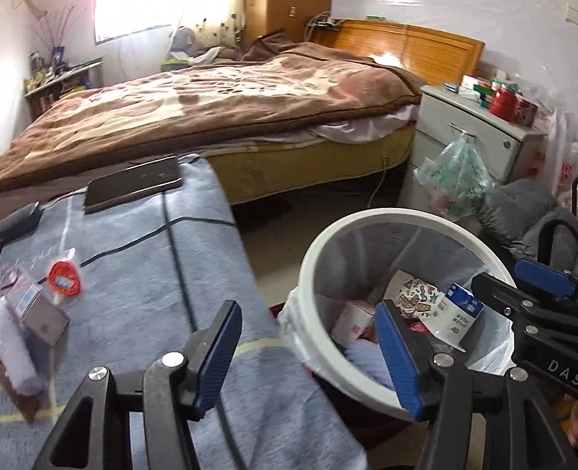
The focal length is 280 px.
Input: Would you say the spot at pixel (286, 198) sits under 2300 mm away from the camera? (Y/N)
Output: Y.
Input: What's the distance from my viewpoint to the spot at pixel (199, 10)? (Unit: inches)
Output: 72.8
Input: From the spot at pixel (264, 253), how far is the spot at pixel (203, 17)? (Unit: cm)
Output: 244.9
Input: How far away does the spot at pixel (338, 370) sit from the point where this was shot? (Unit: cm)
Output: 17.8
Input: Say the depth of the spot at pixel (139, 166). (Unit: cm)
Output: 38.2
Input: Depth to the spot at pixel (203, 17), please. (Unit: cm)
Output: 191.7
